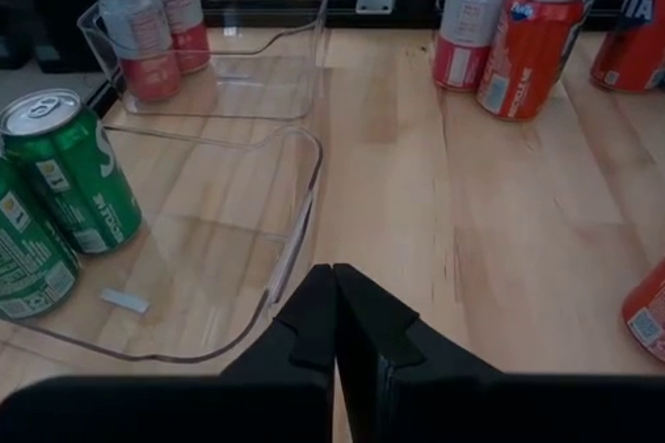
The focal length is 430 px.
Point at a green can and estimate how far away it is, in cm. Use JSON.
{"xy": [55, 143], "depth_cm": 26.9}
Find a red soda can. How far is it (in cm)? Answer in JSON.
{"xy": [661, 9], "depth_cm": 40.0}
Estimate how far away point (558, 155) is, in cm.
40.5
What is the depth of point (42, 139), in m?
0.267
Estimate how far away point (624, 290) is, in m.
0.302
